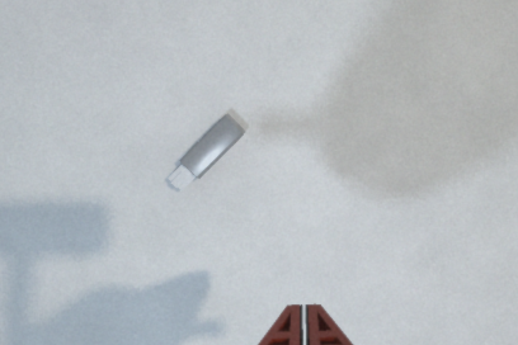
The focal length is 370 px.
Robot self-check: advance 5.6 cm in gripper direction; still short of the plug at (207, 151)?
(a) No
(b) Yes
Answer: (b)
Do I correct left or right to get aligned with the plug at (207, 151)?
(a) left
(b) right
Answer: (a)
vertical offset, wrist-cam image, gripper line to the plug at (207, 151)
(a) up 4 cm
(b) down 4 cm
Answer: (a)
